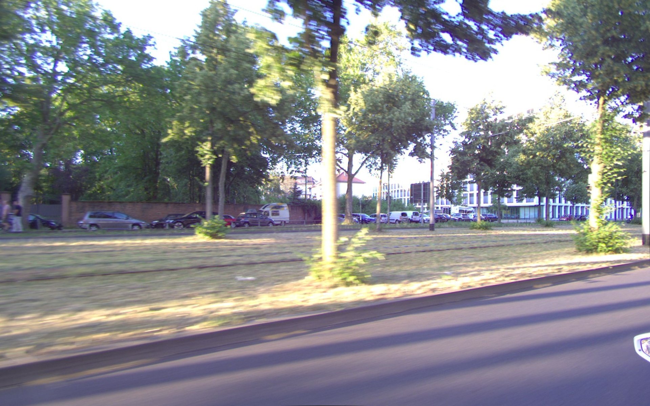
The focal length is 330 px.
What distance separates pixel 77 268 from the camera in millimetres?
7127

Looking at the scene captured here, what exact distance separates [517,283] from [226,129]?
12.9 metres

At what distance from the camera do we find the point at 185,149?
31.4 meters

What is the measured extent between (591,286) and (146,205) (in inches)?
1441

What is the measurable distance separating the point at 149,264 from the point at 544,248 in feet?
43.7

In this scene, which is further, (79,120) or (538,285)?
(79,120)

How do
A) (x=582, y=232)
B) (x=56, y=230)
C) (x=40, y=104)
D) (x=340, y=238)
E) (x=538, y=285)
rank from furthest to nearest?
(x=40, y=104) > (x=56, y=230) > (x=582, y=232) > (x=538, y=285) > (x=340, y=238)

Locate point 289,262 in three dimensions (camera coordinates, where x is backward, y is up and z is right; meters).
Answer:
(-8.62, -1.41, -0.98)

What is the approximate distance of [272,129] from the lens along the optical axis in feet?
49.9

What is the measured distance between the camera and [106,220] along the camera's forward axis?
968 inches

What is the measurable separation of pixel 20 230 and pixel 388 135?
21.4 meters

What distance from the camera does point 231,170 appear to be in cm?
4488

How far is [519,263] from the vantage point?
27.4ft

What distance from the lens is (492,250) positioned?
1217 cm

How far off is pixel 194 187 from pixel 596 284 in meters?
47.2

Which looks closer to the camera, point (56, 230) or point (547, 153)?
point (56, 230)

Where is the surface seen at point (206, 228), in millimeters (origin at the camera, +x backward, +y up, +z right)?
(-14504, -948, -5267)

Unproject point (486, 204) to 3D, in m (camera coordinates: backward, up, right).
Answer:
(-76.94, 0.24, 36.77)

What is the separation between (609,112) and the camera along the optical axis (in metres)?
11.0

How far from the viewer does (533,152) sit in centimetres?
2908

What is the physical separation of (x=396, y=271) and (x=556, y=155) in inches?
1161

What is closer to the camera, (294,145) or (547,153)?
(294,145)

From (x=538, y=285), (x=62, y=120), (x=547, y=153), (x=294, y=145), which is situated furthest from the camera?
(x=547, y=153)
